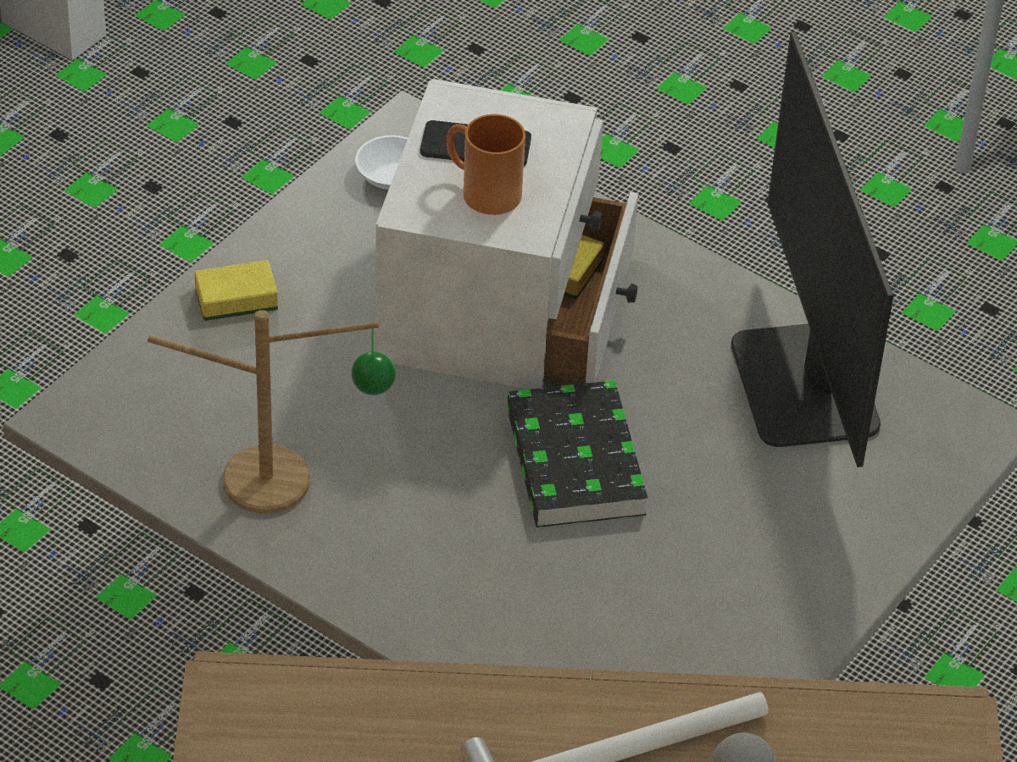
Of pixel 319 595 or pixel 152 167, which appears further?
pixel 152 167

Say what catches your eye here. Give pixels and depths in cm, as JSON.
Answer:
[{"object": "ball", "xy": [373, 372], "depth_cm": 386.2}, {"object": "mug", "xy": [491, 162], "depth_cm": 401.6}]

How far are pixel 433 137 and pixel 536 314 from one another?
287 millimetres

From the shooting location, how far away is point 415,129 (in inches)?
165.15

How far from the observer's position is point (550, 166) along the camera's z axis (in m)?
4.154

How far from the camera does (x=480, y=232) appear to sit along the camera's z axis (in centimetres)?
405.9

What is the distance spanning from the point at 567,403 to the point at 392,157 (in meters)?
0.574

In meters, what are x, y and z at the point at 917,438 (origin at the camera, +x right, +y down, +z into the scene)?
(0.558, 0.079, 4.180)

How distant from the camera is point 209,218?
535.8 centimetres

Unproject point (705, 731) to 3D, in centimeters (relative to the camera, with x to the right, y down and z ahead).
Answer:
(20.4, 36.3, 316.8)

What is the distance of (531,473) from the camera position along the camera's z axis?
4.062 meters

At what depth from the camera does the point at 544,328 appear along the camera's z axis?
13.538 ft

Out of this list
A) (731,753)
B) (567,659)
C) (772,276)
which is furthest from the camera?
(772,276)

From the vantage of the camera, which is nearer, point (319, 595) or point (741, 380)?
point (319, 595)

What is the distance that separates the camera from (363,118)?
5.553 metres

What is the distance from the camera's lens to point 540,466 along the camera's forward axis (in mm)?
4072

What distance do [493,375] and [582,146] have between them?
13.26 inches

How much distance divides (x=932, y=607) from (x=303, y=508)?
3.993 ft
